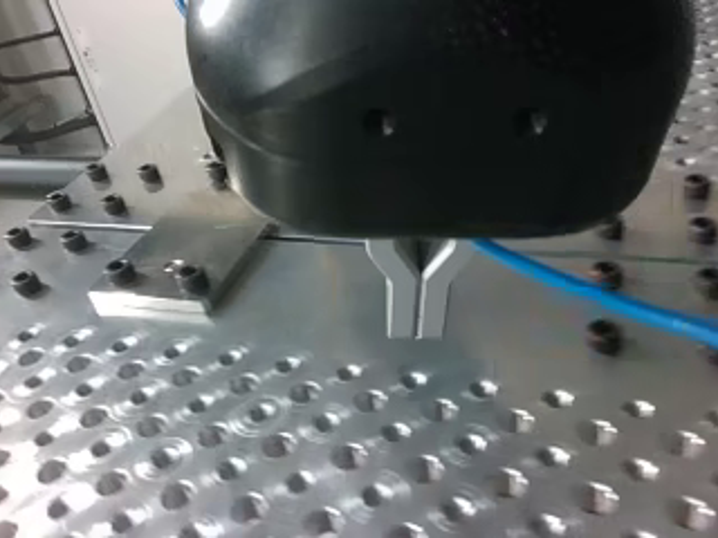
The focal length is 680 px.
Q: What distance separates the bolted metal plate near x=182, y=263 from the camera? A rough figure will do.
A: Roughly 26 cm.
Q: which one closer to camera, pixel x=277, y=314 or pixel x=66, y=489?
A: Pixel x=66, y=489.
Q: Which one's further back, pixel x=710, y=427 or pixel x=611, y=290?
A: Pixel x=611, y=290.
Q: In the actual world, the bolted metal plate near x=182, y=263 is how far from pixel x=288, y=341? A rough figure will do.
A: Roughly 6 cm.
